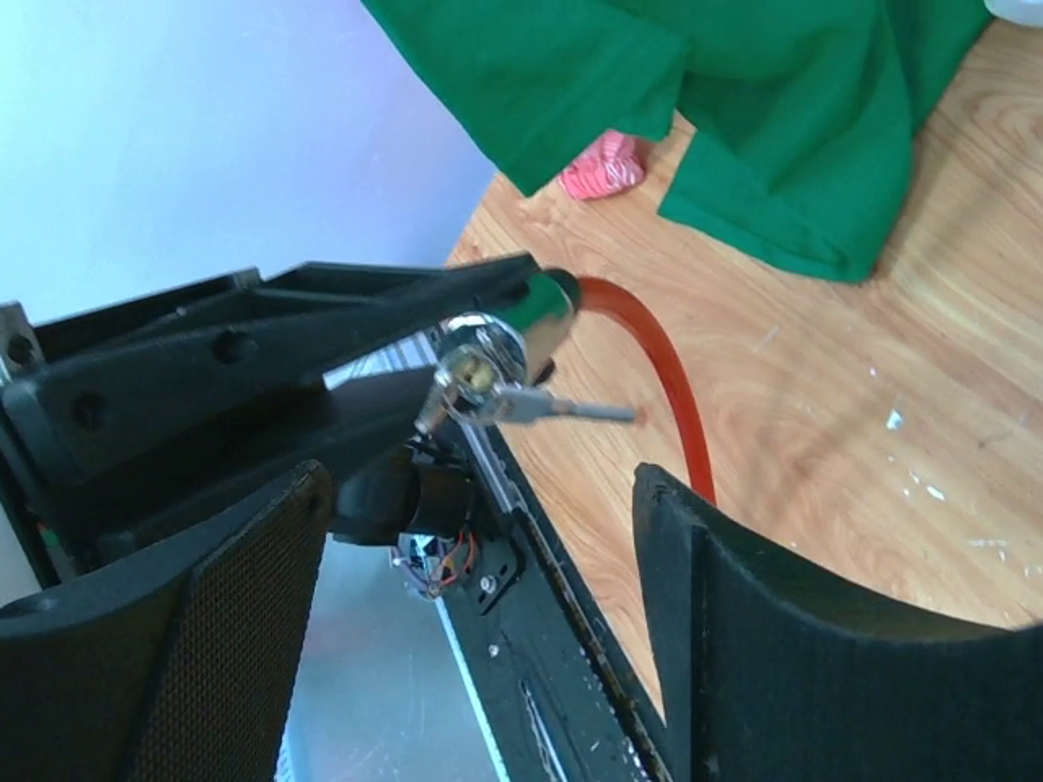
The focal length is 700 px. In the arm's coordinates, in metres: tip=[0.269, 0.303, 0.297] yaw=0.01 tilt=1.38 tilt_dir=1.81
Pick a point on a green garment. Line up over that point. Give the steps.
Green garment: pixel (807, 80)
Spot straight below the gripper: (964, 589)
Error right in the image ≈ 0.016 m (measured in the arm's xy plane; from this camera angle, the point appears left of the landing spot)
Error up in the image ≈ 0.230 m
Image right, in the arm's axes = (cos(yaw), sin(yaw)) = (cos(0.01), sin(0.01)) = (1.000, 0.010)
Image up, in the arm's axes = (-sin(yaw), cos(yaw)) = (-0.010, 1.000)
Move = error right × image right + error up × image up = 0.016 × (1.000, 0.010) + 0.230 × (-0.010, 1.000) = (0.014, 0.230) m
Target = tip + move = (0.269, 0.303) + (0.014, 0.230) = (0.283, 0.533) m
Length of the move = √(0.014² + 0.230²) = 0.230 m
Lined up before the move (within 0.02 m)? 0.230 ≥ 0.02, so no
